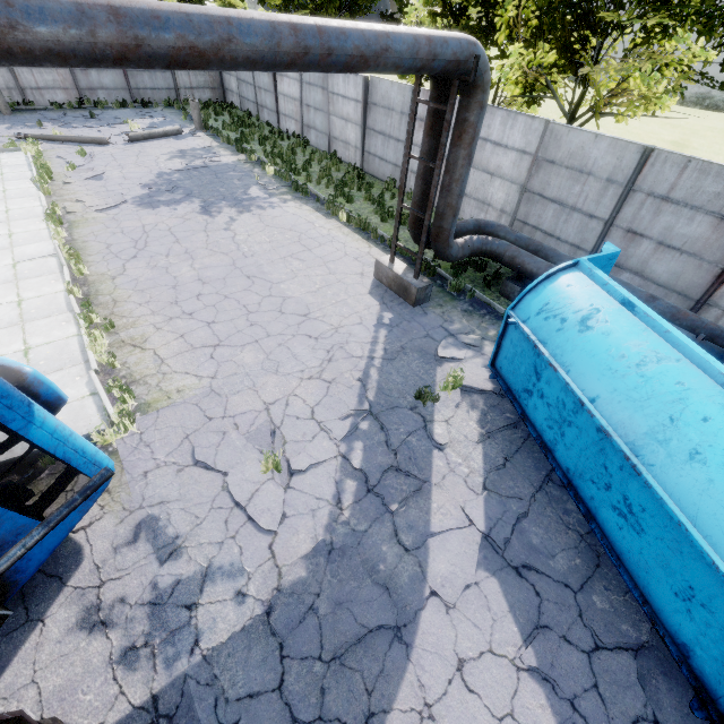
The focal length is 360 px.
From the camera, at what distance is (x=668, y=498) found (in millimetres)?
3820

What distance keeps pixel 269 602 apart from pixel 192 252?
9.63 m

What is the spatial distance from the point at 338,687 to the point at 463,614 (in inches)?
67.4

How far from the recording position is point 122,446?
599cm

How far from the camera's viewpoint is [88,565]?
471 cm

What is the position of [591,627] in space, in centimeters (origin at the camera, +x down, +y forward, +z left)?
(340, 464, -294)

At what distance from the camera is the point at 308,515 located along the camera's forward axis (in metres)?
5.40

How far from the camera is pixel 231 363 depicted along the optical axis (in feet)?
24.8

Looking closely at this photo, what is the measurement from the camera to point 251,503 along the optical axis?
17.7 ft

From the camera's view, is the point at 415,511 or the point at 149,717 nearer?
the point at 149,717

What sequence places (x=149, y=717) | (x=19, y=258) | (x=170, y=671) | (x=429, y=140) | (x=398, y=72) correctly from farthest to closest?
(x=19, y=258), (x=429, y=140), (x=398, y=72), (x=170, y=671), (x=149, y=717)

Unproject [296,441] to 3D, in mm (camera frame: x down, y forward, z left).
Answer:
(1391, 6312, 1134)

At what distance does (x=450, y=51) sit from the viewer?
606 centimetres

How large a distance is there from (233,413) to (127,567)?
8.80 feet

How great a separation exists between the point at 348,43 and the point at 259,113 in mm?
23226

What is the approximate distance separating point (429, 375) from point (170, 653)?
592 cm

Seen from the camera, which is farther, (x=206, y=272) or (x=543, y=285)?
(x=206, y=272)

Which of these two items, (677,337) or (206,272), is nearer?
(677,337)

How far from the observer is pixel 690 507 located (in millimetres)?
3674

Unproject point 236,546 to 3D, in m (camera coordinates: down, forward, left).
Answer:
(2.56, 5.01, 1.73)

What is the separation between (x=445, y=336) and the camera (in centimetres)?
880

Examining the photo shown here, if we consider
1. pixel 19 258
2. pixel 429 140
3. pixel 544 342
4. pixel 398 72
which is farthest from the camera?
pixel 19 258

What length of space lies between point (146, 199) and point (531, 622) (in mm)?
16240
